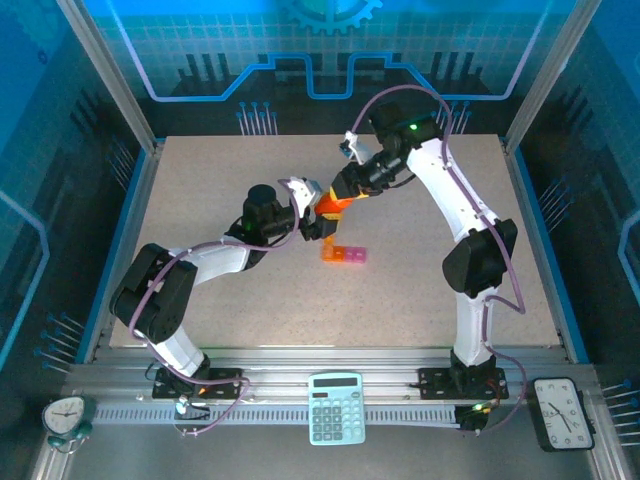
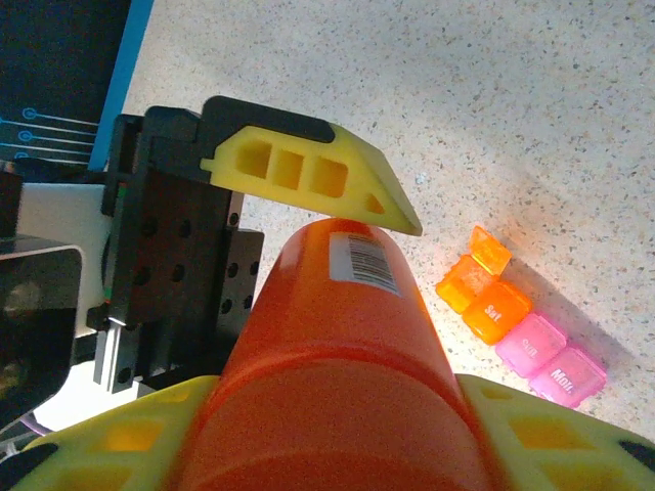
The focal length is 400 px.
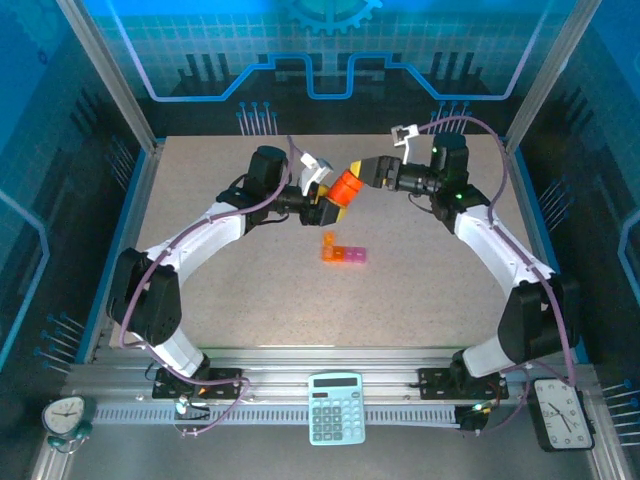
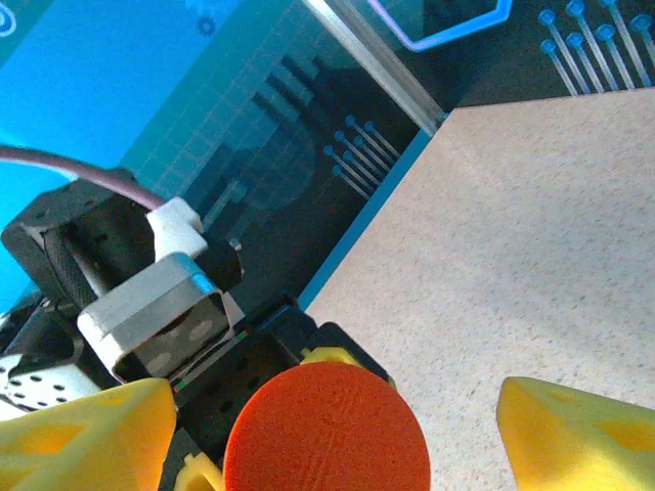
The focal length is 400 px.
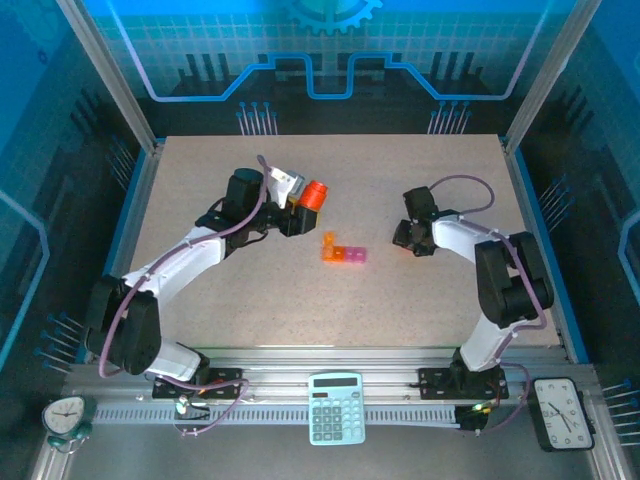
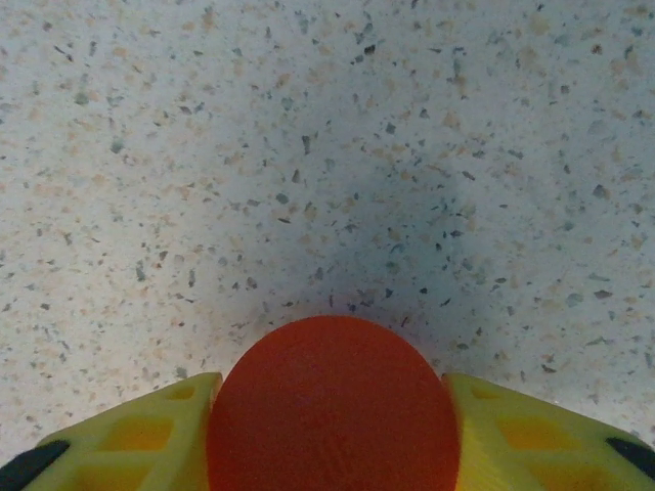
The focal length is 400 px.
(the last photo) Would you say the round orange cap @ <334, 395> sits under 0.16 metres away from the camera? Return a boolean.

true

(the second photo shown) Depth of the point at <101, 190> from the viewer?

about 0.134 metres

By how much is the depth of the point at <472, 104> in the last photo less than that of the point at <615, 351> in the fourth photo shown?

0.238 metres

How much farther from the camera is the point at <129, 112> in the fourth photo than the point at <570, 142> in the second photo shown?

0.385 metres

